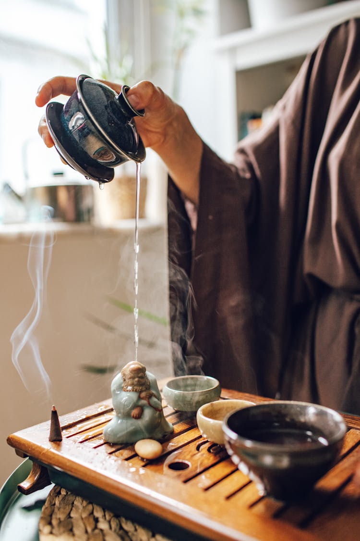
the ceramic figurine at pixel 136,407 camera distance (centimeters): 64.7
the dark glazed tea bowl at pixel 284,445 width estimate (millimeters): 79
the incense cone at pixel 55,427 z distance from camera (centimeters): 64.4
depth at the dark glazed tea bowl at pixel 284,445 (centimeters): 57.2
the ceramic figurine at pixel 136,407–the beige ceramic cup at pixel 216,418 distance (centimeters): 6.7
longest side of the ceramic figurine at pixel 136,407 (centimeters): 6.5
